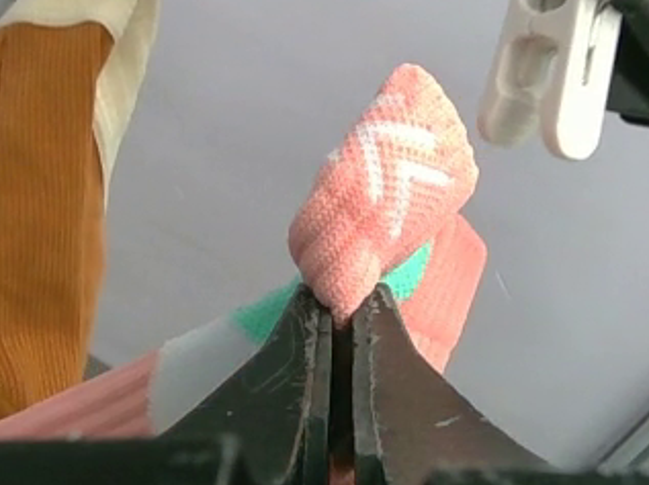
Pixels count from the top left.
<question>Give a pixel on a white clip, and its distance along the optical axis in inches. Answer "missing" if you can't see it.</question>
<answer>column 553, row 15, 6.2 in</answer>
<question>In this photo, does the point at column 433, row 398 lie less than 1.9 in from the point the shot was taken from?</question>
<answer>No</answer>
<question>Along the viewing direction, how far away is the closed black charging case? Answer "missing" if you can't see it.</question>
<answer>missing</answer>
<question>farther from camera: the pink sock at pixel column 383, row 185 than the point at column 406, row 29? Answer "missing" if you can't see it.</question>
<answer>No</answer>
